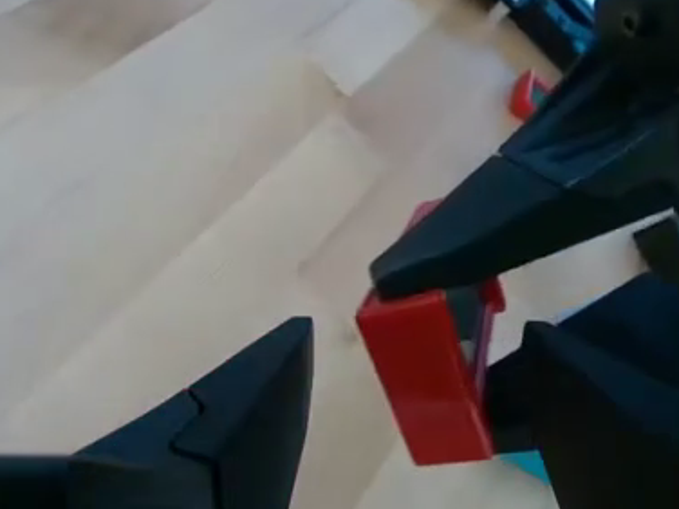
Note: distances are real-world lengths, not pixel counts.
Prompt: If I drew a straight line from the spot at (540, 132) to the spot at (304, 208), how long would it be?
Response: Roughly 8.4 in in a straight line.

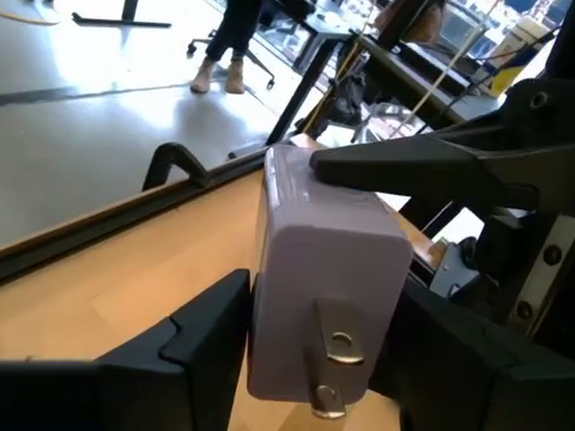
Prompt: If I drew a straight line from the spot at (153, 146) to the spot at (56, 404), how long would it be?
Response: Roughly 76.5 in in a straight line.

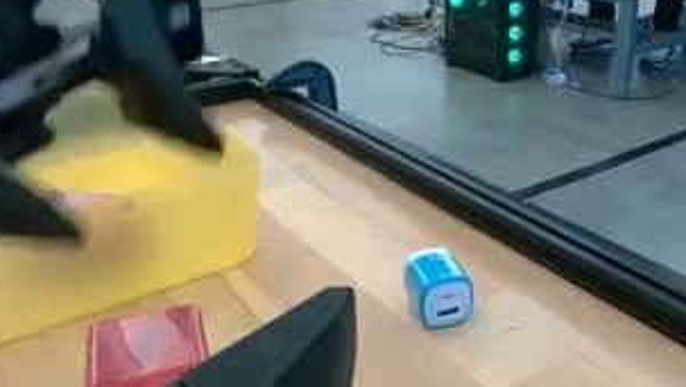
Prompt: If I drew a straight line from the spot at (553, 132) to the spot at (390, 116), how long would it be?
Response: Roughly 26.9 in in a straight line.

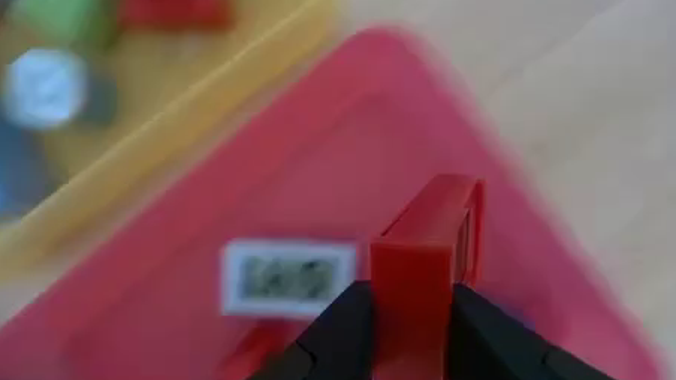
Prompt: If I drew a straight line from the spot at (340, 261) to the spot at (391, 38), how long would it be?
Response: Roughly 4.2 in in a straight line.

